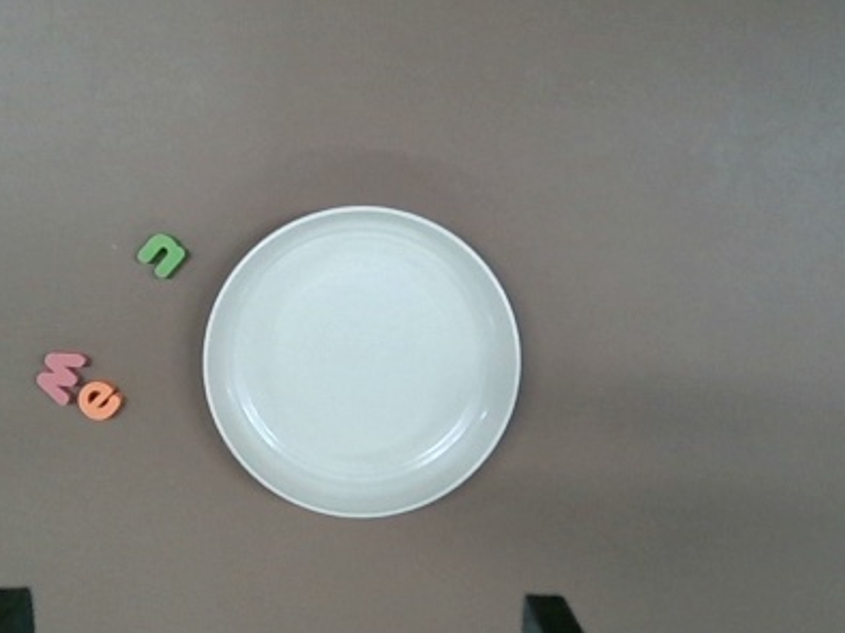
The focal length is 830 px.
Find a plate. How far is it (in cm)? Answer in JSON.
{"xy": [361, 359], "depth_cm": 53.7}
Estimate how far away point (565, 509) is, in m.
0.557
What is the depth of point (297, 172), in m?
0.527
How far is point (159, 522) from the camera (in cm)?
55.9
